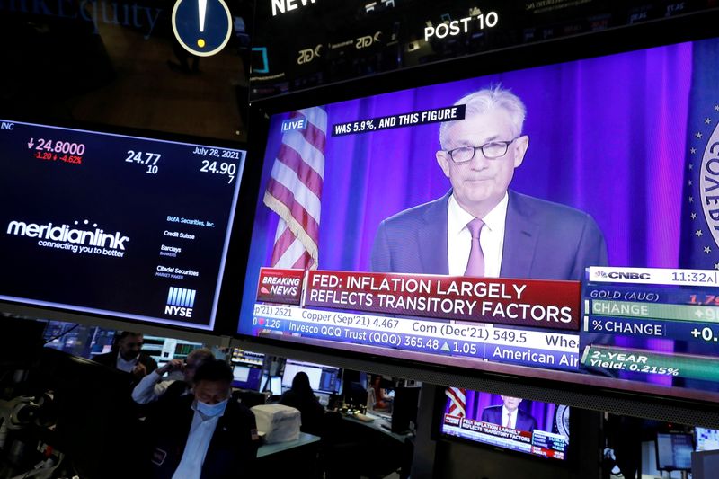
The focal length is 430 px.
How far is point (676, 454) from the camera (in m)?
3.154
